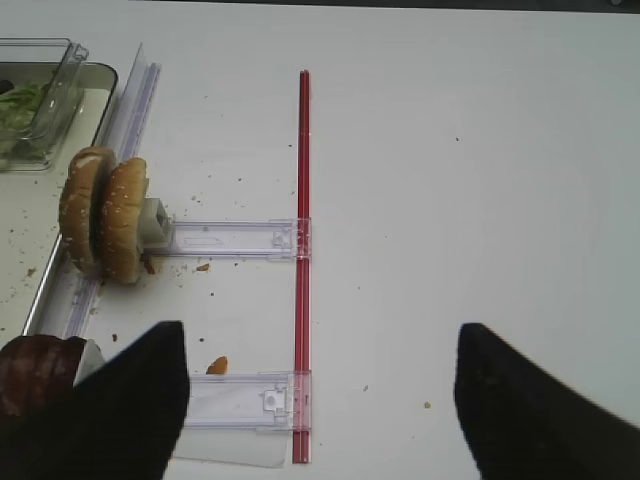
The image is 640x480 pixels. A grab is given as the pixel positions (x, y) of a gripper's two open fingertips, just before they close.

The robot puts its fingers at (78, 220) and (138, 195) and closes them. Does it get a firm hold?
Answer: No

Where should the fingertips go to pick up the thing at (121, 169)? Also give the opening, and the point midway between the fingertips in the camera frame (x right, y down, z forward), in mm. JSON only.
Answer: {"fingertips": [[45, 224], [167, 185]], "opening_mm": 82, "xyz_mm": [-149, -14, 341]}

